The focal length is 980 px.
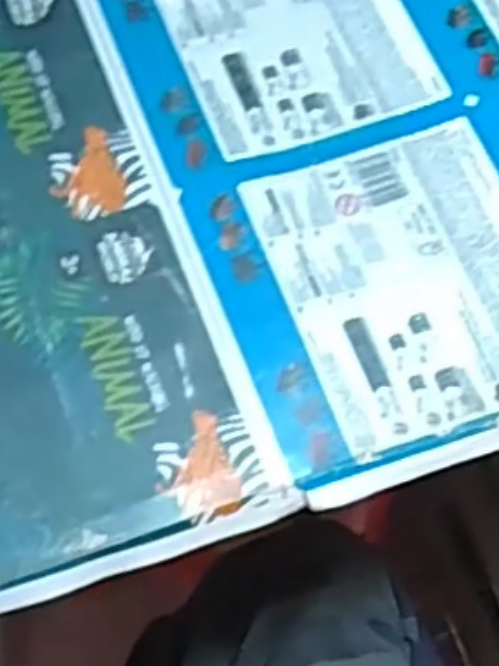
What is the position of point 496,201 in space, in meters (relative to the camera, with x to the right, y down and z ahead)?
(0.105, -0.055, 0.443)

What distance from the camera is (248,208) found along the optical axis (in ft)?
1.426

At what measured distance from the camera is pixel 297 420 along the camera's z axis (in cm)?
39.2

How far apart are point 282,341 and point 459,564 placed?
0.378 metres

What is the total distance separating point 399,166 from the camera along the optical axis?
1.483ft

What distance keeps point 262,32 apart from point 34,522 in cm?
25.7

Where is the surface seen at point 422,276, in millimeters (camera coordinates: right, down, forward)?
(72, -22, 427)

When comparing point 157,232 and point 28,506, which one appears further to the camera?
point 157,232

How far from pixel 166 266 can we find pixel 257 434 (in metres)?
0.086

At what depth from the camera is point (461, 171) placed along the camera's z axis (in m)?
0.450

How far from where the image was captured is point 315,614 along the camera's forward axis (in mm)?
621

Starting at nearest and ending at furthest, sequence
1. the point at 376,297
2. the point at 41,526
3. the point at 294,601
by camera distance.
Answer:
the point at 41,526 < the point at 376,297 < the point at 294,601

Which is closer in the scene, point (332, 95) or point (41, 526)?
point (41, 526)

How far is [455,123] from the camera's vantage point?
460mm

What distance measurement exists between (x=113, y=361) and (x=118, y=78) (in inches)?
5.64

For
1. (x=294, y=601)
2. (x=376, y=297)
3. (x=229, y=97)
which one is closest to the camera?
(x=376, y=297)

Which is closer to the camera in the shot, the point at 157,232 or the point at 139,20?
the point at 157,232

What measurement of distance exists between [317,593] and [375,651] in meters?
0.051

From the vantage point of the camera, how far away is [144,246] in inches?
16.80

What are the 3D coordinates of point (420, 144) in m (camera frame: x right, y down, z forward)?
(0.075, -0.081, 0.456)

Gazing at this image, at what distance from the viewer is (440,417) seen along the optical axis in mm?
398

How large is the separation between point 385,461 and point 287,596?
0.902 ft

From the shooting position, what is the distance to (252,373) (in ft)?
1.313
